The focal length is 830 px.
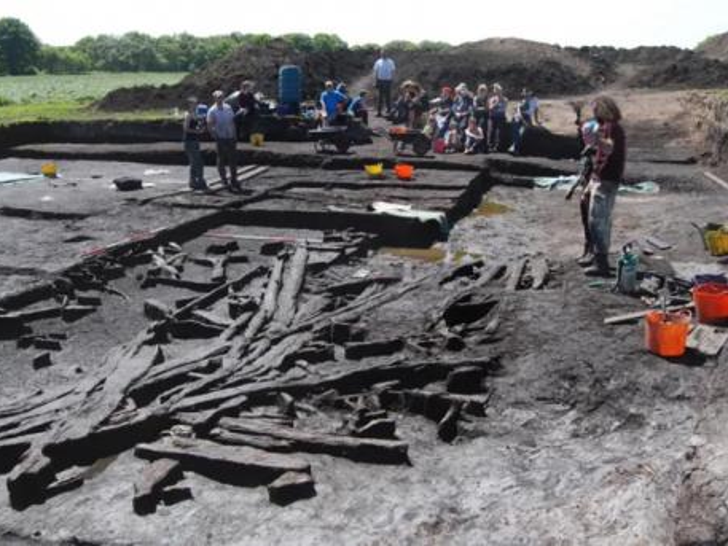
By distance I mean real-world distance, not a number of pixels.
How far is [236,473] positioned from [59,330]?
170 inches

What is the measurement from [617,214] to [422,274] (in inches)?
233

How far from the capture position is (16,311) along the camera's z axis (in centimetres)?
948

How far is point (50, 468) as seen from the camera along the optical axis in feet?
18.9

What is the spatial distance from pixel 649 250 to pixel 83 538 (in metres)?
9.24

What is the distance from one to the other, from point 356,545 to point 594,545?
1376 millimetres

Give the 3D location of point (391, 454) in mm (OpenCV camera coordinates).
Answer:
(193, 1302, 5935)

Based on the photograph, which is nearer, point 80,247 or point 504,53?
point 80,247

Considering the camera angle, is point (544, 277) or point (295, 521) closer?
point (295, 521)

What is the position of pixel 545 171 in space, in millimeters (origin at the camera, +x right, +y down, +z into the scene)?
(4024, -2265, 18549)

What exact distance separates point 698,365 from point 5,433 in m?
5.83

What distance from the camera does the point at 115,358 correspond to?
766cm

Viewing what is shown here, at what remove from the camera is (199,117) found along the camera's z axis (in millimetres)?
16435

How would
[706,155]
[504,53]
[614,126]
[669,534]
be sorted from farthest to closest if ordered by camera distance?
[504,53] > [706,155] > [614,126] > [669,534]

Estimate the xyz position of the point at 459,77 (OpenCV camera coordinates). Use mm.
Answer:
(3655, -7516, 31875)

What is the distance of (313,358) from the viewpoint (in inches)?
307

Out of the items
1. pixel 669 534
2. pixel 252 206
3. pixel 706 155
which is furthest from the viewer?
pixel 706 155

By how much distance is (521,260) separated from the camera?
11022 millimetres

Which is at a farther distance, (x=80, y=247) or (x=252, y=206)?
(x=252, y=206)

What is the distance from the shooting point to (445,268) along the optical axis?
35.2 ft

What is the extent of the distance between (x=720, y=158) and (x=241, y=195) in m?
10.8

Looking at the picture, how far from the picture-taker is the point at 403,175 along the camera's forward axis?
16967 millimetres

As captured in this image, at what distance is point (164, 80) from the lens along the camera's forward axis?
76.0 meters
